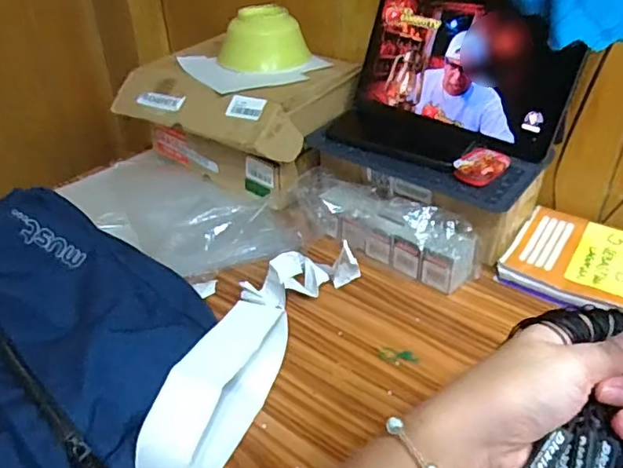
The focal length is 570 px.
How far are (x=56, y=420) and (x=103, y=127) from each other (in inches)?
34.41

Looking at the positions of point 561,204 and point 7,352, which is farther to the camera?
point 561,204

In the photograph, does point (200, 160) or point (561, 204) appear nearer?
point (561, 204)

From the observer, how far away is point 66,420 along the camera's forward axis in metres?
0.424

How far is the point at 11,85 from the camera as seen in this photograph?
101.0cm

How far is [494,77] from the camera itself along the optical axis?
0.669 m

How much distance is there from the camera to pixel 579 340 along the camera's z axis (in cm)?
28.5

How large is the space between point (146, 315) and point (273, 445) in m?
0.169

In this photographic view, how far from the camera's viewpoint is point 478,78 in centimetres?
68.1

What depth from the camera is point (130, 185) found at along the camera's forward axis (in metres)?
0.826

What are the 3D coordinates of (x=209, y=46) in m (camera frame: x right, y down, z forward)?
(-0.161, -0.295, 0.891)

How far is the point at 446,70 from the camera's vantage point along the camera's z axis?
70.5 centimetres

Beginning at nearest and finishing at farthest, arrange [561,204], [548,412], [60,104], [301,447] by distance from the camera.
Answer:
1. [548,412]
2. [301,447]
3. [561,204]
4. [60,104]

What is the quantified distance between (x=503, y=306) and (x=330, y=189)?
247 millimetres

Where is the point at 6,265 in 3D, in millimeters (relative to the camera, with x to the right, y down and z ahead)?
(-301, 31, 558)

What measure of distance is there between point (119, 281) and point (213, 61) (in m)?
0.409

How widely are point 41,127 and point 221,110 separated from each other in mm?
539

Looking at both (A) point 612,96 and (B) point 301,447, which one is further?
(A) point 612,96

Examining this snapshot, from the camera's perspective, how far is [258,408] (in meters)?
0.526

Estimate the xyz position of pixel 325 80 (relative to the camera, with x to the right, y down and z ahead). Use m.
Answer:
(0.019, -0.210, 0.774)

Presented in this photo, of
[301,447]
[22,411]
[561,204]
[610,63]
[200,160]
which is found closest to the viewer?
[22,411]

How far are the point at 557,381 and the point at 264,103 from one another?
0.514 meters

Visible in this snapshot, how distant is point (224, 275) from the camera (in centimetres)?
67.6
